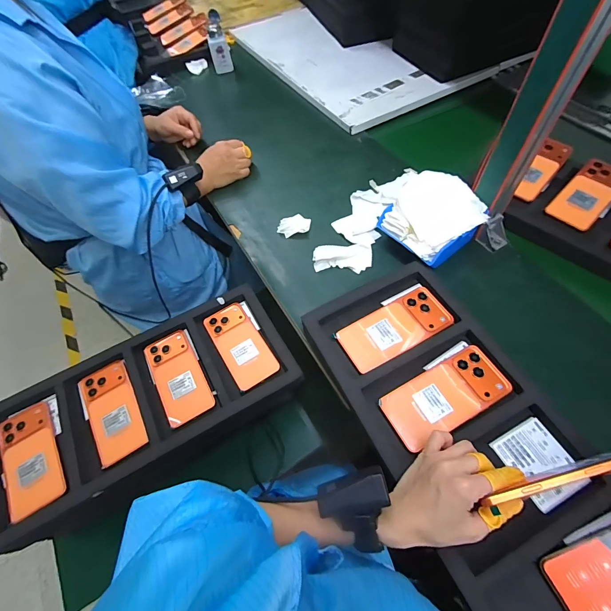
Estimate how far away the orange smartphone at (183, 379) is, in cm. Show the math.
Edges: (162, 338), (195, 418)
Actual size across the view ≈ 14.8 cm
Size in pixels = √((195 - 162)² + (418 - 338)²) = 87 px
Focal length ≈ 330 px
Distance = focal length · actual size / size in pixels = 330 · 14.8 / 87 = 56.1 cm
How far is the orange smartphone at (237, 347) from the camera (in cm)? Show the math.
Edges: (220, 310), (261, 382)
Actual size across the view ≈ 14.8 cm
Size in pixels = √((261 - 220)² + (382 - 310)²) = 83 px
Distance = focal length · actual size / size in pixels = 330 · 14.8 / 83 = 58.8 cm
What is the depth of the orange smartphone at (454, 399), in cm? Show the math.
Edges: (394, 430), (497, 367)
Actual size across the view ≈ 15.9 cm
Size in pixels = √((497 - 394)² + (430 - 367)²) = 121 px
Distance = focal length · actual size / size in pixels = 330 · 15.9 / 121 = 43.4 cm
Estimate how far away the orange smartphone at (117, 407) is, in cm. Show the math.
Edges: (97, 370), (125, 457)
Actual size across the view ≈ 15.0 cm
Size in pixels = √((125 - 97)² + (457 - 370)²) = 91 px
Distance = focal length · actual size / size in pixels = 330 · 15.0 / 91 = 54.4 cm
